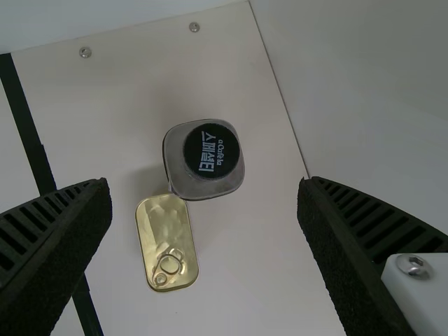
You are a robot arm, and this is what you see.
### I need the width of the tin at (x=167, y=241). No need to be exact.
About 54 millimeters

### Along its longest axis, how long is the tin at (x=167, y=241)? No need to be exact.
About 100 millimeters

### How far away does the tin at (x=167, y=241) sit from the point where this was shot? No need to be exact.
About 289 millimeters

